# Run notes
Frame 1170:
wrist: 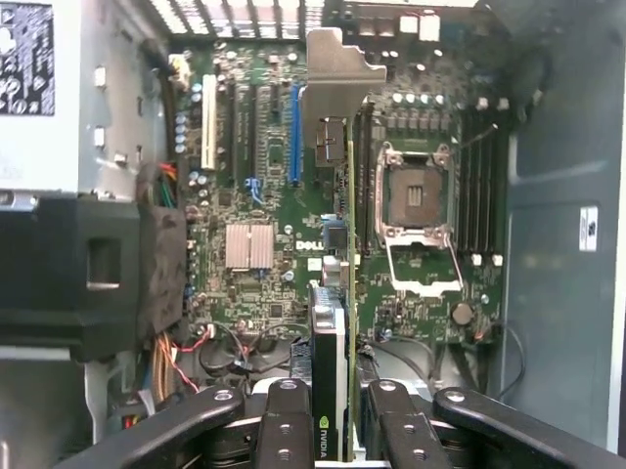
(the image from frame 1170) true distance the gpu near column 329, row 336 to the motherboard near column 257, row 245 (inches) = 9.9
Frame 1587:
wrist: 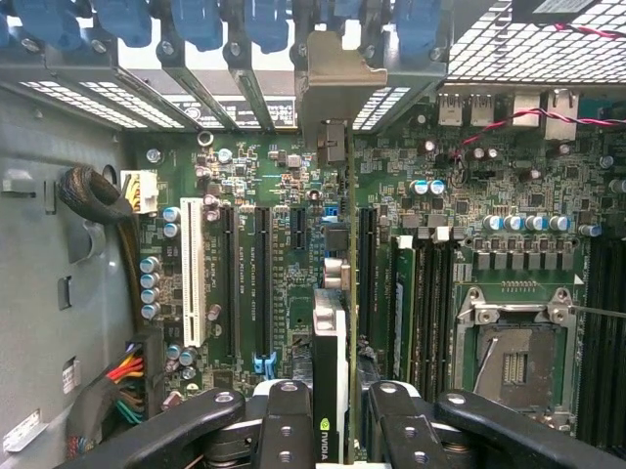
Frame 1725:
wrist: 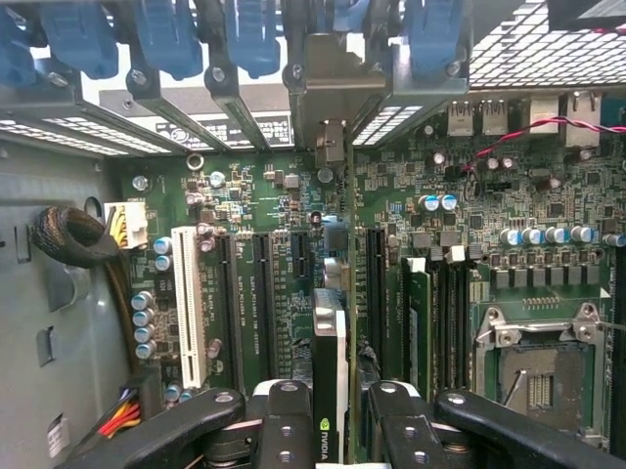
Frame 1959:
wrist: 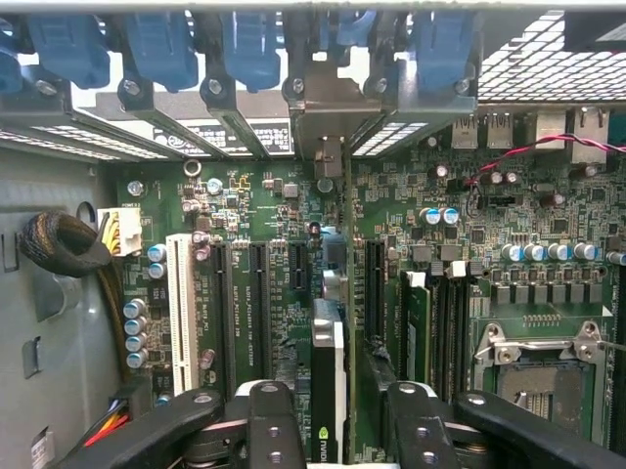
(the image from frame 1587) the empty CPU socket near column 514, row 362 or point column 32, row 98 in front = point column 32, row 98
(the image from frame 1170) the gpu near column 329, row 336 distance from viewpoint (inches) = 4.8
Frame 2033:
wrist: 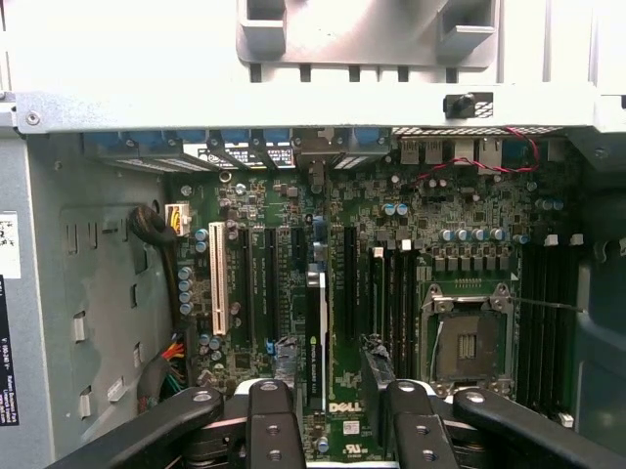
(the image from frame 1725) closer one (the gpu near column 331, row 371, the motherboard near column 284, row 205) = gpu
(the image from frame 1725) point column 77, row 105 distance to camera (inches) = 4.0
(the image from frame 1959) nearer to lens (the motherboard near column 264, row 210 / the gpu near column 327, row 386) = gpu
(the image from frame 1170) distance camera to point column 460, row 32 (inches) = 14.3
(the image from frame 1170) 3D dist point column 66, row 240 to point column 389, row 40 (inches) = 12.5
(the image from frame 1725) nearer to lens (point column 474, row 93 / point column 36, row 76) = point column 36, row 76
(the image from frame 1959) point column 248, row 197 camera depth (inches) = 8.1
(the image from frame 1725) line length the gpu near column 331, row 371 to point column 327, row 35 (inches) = 4.0
